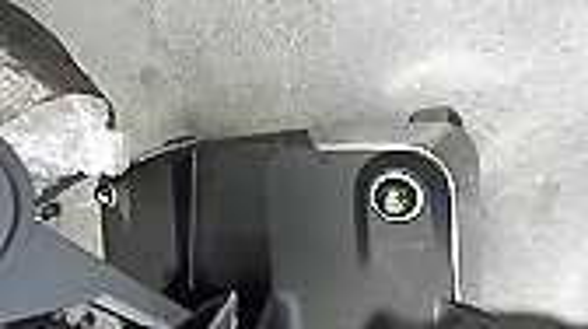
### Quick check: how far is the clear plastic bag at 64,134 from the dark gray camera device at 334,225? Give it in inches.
13.4

